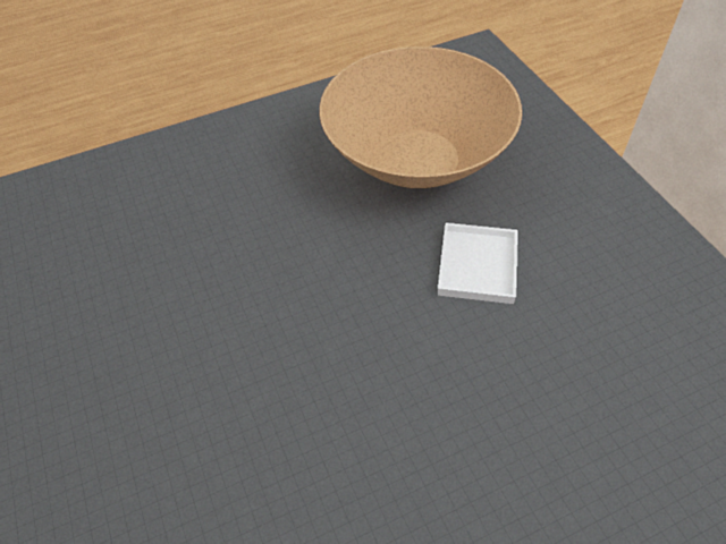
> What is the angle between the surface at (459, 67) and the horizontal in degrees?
60°
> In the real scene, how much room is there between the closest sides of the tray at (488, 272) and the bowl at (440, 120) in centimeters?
3.3 centimeters
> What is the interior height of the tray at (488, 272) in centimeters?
0.8 centimeters
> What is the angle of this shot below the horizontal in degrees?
53°
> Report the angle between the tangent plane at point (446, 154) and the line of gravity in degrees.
90°
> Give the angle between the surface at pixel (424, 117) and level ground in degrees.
46°
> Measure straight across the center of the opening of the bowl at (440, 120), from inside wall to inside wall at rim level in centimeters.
17.3 centimeters
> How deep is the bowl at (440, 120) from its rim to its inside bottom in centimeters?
6.1 centimeters
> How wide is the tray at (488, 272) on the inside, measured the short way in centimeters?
5.7 centimeters
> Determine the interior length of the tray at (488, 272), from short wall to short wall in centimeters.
6.6 centimeters
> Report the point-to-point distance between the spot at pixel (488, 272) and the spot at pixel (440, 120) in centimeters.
18.3 centimeters
